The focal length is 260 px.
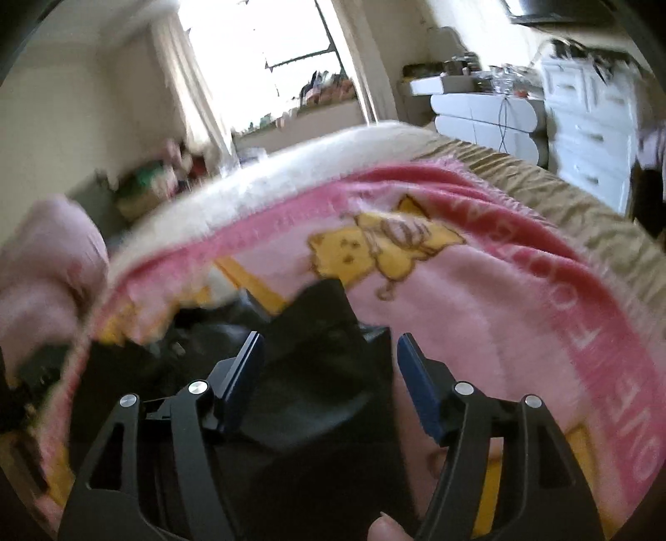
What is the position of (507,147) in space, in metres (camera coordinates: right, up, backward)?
(0.975, 0.696, -1.031)

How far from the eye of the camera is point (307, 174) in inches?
30.55

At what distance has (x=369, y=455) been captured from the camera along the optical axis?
0.418 ft

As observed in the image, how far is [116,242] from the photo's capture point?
1313 mm

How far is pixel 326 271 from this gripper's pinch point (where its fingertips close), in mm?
205

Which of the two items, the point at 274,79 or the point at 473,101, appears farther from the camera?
the point at 274,79

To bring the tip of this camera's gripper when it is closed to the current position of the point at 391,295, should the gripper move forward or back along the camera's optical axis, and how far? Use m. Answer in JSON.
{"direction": "forward", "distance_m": 0.131}

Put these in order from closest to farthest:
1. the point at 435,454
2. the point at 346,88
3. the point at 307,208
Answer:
the point at 435,454 < the point at 307,208 < the point at 346,88

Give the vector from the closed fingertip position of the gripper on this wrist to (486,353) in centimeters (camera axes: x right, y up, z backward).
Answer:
(12.2, -2.7, -4.0)

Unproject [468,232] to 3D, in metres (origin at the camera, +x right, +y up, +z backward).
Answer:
(0.175, 0.052, -0.288)

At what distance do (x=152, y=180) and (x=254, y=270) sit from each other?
1836mm

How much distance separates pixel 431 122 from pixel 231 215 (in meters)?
2.212

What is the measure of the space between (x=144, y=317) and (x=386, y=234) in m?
0.481

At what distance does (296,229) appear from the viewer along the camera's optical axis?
1.501 feet

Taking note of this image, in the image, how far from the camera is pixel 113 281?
28.91 inches

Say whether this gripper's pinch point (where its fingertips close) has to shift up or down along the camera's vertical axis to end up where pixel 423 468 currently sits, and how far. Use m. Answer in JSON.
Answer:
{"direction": "down", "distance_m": 0.093}

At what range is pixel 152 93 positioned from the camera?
174.3 cm

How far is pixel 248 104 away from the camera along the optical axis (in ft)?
7.559

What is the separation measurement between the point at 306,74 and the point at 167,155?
189.5 centimetres

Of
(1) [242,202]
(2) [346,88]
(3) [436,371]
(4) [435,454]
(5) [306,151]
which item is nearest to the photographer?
(3) [436,371]

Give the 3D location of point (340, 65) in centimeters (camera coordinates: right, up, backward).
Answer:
(11.3, 252.1, -234.2)

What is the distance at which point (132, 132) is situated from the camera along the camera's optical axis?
1.932 metres

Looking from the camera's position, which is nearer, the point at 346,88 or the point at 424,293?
the point at 424,293

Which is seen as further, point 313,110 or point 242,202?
point 313,110

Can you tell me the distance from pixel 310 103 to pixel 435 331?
105.48 inches

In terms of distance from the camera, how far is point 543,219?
24.8 cm

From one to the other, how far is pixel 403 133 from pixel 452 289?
90.7cm
